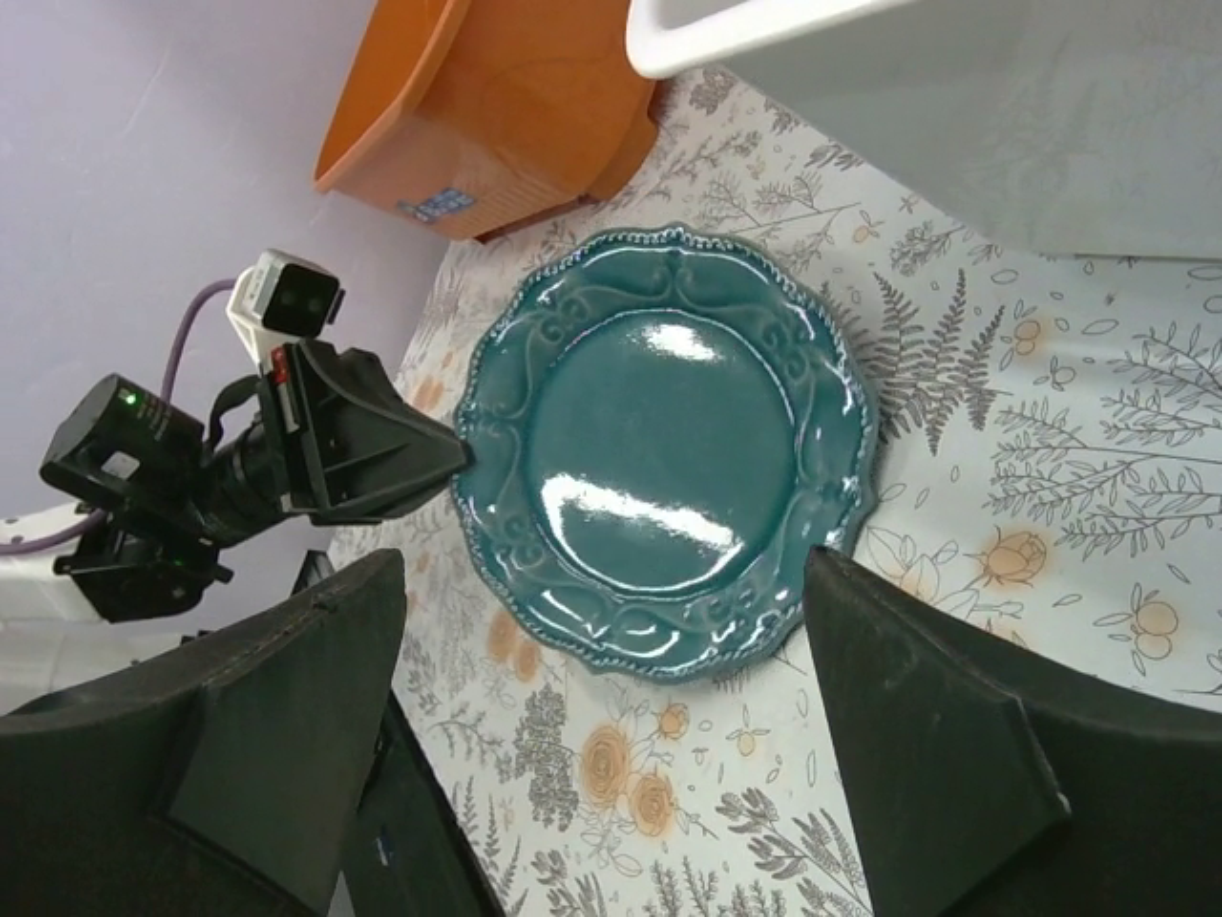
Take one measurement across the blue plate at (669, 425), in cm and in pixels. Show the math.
True span ≈ 20.1 cm
Edge pixels: (531, 630), (786, 278)
Span in the image = √((786 - 531)² + (630 - 278)²) = 435 px
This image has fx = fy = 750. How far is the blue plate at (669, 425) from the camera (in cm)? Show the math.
Depth = focal length × true span / span in the image = 750 × 20.1 / 435 = 34.7 cm
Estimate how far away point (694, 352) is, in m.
0.34
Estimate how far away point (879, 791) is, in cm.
10.6
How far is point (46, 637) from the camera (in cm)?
53.6
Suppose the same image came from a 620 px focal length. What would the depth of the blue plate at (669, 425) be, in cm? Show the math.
Depth = focal length × true span / span in the image = 620 × 20.1 / 435 = 28.6 cm
